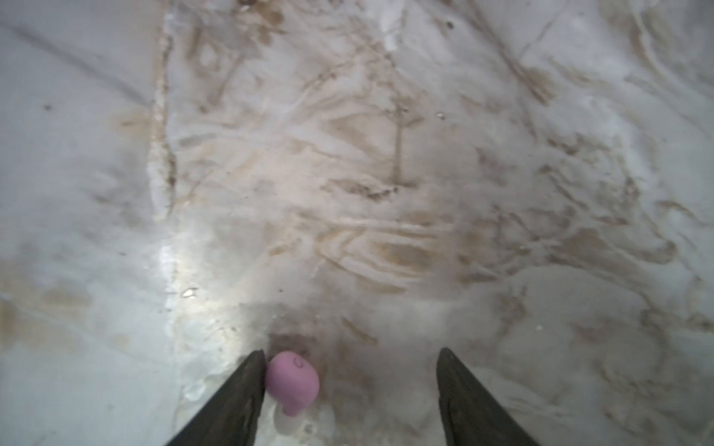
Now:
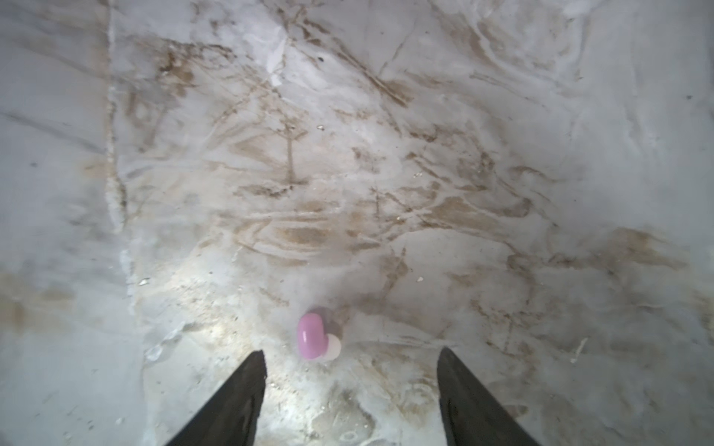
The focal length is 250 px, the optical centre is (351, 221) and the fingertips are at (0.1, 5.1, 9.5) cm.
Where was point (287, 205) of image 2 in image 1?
[388, 212]
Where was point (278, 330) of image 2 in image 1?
[361, 376]
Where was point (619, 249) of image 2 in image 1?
out of view
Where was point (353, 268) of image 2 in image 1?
[461, 305]
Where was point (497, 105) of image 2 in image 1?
[651, 120]
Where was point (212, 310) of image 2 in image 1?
[277, 340]
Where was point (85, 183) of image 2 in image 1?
[120, 145]
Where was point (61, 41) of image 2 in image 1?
out of view
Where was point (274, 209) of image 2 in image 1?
[371, 215]
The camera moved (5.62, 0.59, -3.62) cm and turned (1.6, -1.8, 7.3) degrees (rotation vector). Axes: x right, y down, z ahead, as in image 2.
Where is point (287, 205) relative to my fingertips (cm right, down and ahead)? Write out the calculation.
In image 1: (388, 212)
Lens distortion: small
Corrected for the turn = (388, 212) rotated by (-1.6, 1.8, -7.3) degrees = (395, 214)
Disparity in x = 395 - 287 = 108 px
Pixels from centre = 395 - 351 = 44 px
Depth = (focal length * move right - pixels from centre * move ahead) / disparity = (250 * 5.62 - 44 * (-3.62)) / 108 = (1405 - (-159.28)) / 108 = 1564.28 / 108 = 14.5 cm
Right of the camera = (x - centre x) * depth / focal length = (287 - 351) * 14.5 / 250 = -3.7 cm
Down from the camera = (y - centre y) * depth / focal length = (205 - 221) * 14.5 / 250 = -0.9 cm
From the fingertips = (right, down, depth) - fingertips = (-3.7, -0.9, 14.5) - (0.1, 5.1, 9.5) = (-3.8, -6.0, 5.0) cm
Between the fingers? no
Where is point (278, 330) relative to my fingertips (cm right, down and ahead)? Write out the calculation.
In image 1: (361, 376)
Lens distortion: small
Corrected for the turn = (361, 376) rotated by (-1.6, 1.8, -7.3) degrees = (390, 383)
Disparity in x = 390 - 278 = 112 px
Pixels from centre = 390 - 351 = 39 px
Depth = (focal length * move right - pixels from centre * move ahead) / disparity = (250 * 5.62 - 39 * (-3.62)) / 112 = (1405 - (-141.18)) / 112 = 1546.18 / 112 = 13.8 cm
Right of the camera: about -4.0 cm
Down from the camera: about 5.6 cm
From the fingertips = (right, down, depth) - fingertips = (-4.0, 5.6, 13.8) - (0.1, 5.1, 9.5) = (-4.1, 0.5, 4.3) cm
Between the fingers? no
